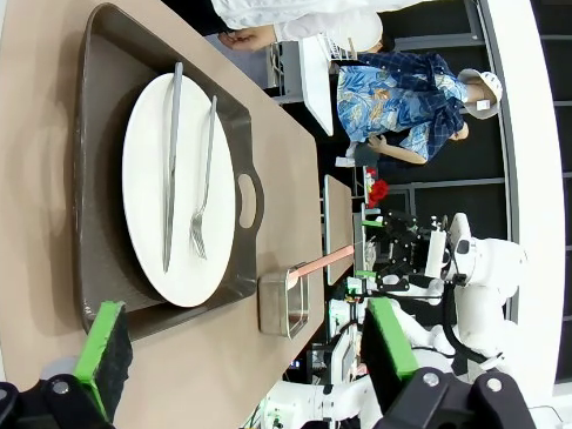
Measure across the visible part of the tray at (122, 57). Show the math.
Actual size ≈ 28.5 cm
Edges: (169, 47), (169, 327)
Size in the image = 327 - 47 = 280 px
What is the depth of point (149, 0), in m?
0.447
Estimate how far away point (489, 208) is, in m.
4.086
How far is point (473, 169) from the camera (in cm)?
417.2
